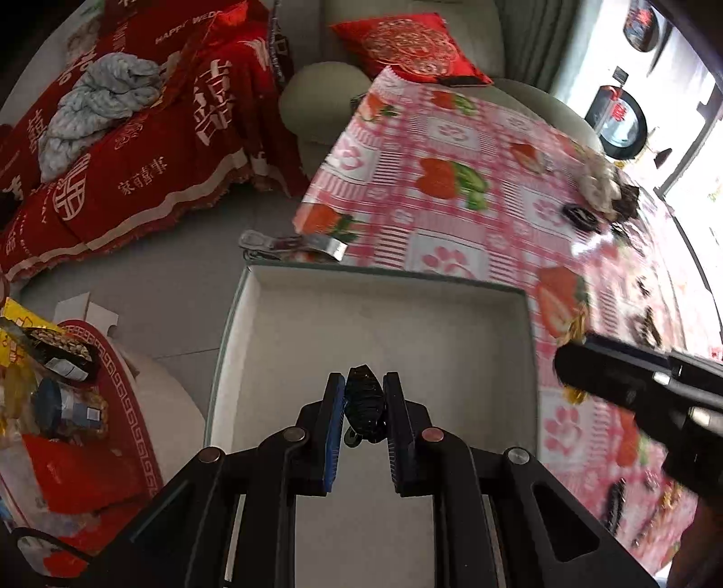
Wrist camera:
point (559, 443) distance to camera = 17.0 cm
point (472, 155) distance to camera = 30.6 cm
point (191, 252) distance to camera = 86.0 cm
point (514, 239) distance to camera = 24.8 cm
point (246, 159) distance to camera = 70.7 cm
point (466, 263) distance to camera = 23.4 cm
